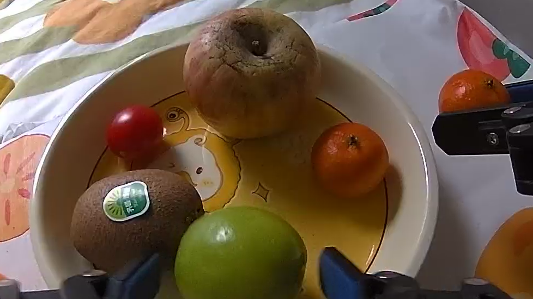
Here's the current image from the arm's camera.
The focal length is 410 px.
The small orange seen at (350,158) measures 0.038 m across.
The cherry tomato seen at (135,131) measures 0.033 m across.
Comparing how far the green apple seen at (241,259) and the bowl seen at (383,229) are from the camera, the nearer is the green apple.
The distance of the cherry tomato seen at (135,131) from the green apple seen at (241,259) is about 0.117 m.
The z-distance from the camera to the cherry tomato seen at (135,131) is 0.215 m.
